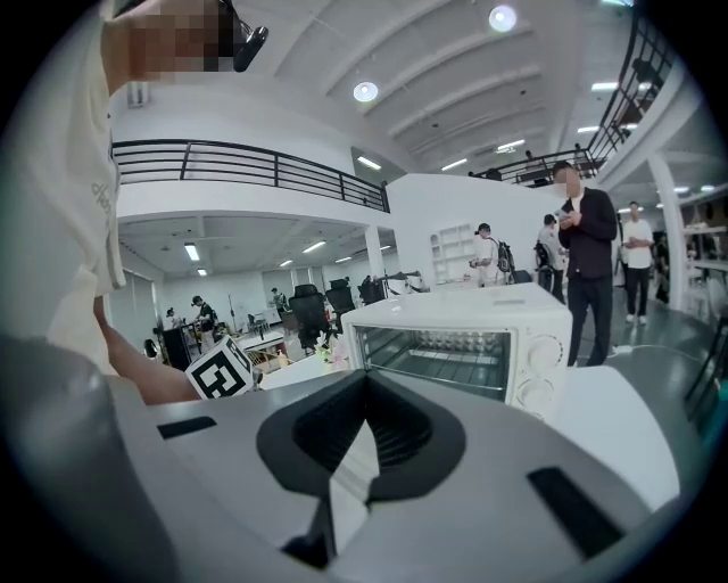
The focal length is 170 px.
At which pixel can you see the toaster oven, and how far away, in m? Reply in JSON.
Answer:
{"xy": [466, 329], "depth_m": 0.219}

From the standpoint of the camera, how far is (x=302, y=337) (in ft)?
6.619

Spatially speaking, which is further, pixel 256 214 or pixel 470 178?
pixel 470 178

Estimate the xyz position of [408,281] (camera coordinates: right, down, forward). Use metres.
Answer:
(0.890, -0.130, 3.527)

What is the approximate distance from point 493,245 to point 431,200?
199.4 centimetres

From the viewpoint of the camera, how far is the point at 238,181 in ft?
6.678

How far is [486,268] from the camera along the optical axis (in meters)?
2.151

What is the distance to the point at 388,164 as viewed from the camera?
517.7cm

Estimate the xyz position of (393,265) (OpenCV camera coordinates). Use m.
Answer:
(1.043, -0.870, 6.648)

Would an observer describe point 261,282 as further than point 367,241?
Yes

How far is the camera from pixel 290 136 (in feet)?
8.808

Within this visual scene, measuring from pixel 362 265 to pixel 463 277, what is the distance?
16.809ft

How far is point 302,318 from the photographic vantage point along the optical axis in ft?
6.914

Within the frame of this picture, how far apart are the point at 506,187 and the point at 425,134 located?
413.9 cm

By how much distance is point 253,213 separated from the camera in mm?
2135

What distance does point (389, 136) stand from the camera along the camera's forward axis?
4770mm

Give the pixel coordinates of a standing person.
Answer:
(592, 262)

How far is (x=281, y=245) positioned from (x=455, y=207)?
169.91 inches

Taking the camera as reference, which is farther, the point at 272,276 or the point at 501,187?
the point at 272,276
